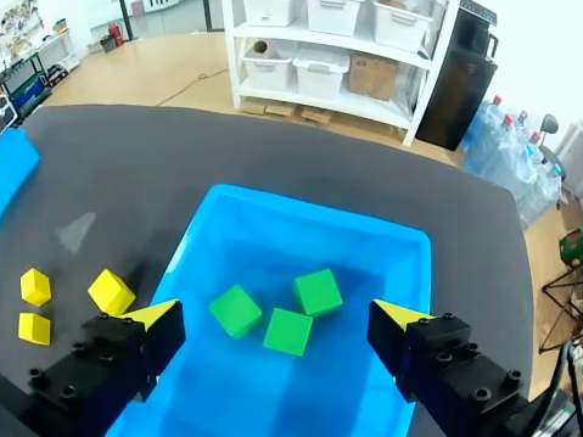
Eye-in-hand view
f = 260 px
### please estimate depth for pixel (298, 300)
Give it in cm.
Approx. 19.3cm

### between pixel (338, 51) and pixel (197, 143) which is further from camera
Pixel (338, 51)

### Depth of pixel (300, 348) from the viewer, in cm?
Approx. 16.0cm

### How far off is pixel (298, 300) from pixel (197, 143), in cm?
Approx. 24.5cm

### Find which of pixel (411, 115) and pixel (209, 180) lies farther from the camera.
Pixel (411, 115)

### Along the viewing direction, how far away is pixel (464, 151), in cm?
Approx. 131.6cm

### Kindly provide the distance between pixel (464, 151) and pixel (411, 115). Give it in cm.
Approx. 42.6cm

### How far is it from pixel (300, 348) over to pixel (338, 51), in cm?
Approx. 153.0cm

